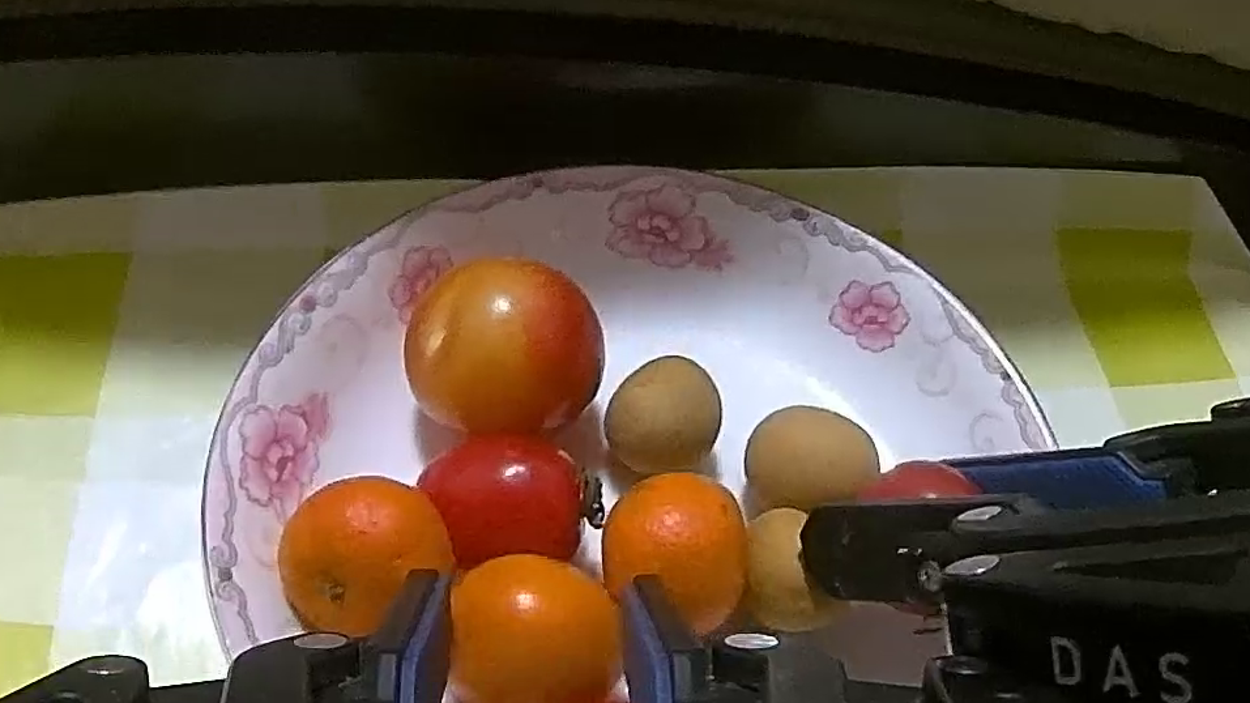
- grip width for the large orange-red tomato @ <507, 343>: 4.2 centimetres.
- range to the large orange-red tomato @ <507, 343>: 20.1 centimetres.
